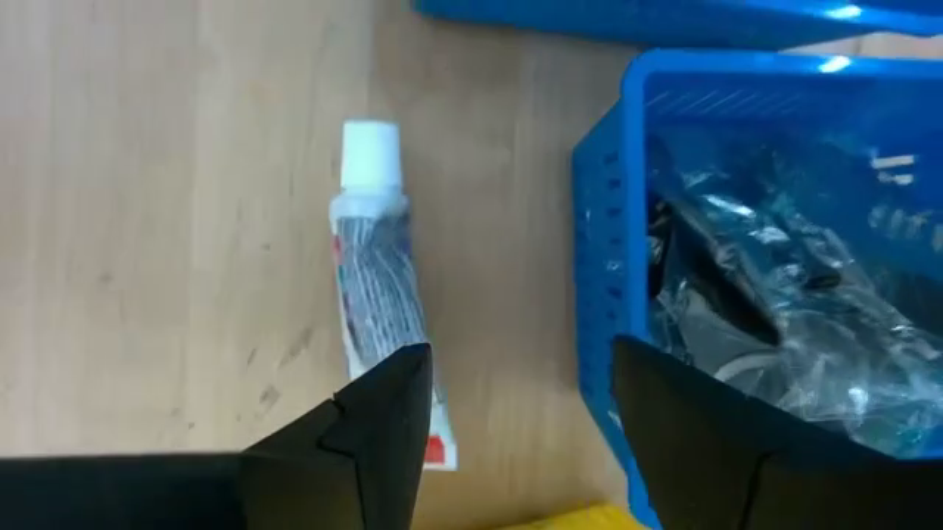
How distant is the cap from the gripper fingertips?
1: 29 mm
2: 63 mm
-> 2
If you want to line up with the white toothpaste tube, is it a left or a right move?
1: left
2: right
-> 1
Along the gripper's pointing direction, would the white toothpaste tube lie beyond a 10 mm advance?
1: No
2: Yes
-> 2
